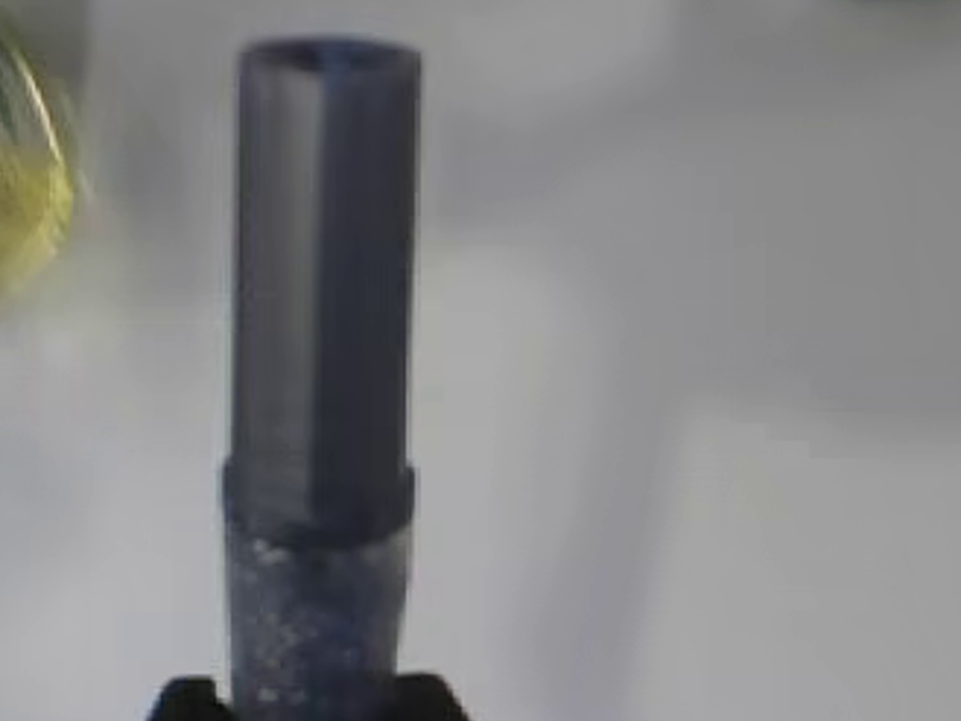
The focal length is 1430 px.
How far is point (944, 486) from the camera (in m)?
0.239
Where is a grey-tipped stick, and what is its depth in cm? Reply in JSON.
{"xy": [325, 106], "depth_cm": 8.9}
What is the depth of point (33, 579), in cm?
29.7
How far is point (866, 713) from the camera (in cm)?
24.2
